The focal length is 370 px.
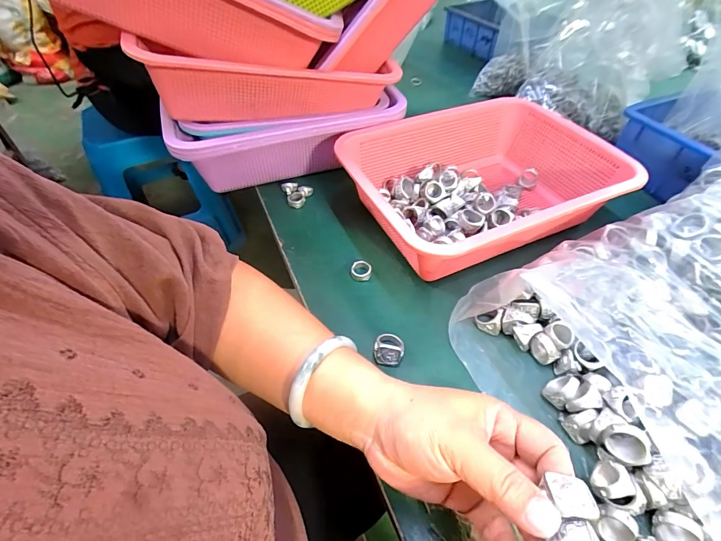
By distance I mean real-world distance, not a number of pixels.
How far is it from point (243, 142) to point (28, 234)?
0.290 metres

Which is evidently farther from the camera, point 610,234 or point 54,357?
point 610,234

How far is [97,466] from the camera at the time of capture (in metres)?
0.156

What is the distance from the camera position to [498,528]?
20.9cm

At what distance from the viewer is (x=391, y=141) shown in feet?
1.550

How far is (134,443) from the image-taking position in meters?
0.171

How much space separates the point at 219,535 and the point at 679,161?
613 millimetres

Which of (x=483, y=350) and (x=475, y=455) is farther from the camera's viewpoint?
(x=483, y=350)

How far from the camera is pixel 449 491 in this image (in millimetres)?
221

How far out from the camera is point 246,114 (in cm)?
43.1

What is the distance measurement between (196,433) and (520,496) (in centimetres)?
16.6

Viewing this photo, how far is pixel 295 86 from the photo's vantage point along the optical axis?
1.369 ft

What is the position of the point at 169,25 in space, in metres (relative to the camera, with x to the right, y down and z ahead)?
(-0.179, -0.230, 0.349)

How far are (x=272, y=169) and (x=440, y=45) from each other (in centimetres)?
66.9

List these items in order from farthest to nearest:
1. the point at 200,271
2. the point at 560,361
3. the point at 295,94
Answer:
the point at 295,94
the point at 560,361
the point at 200,271

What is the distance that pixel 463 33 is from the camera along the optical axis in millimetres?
866

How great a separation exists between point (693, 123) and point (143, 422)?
27.51 inches

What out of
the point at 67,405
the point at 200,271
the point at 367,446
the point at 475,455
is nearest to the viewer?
the point at 67,405

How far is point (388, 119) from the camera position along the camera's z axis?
1.537ft

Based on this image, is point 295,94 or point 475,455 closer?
point 475,455

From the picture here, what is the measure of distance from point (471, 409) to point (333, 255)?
0.827 feet

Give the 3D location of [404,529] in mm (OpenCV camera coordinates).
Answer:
(30, 178, 255)

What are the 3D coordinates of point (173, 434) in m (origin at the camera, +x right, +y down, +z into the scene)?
(-0.095, 0.083, 0.188)
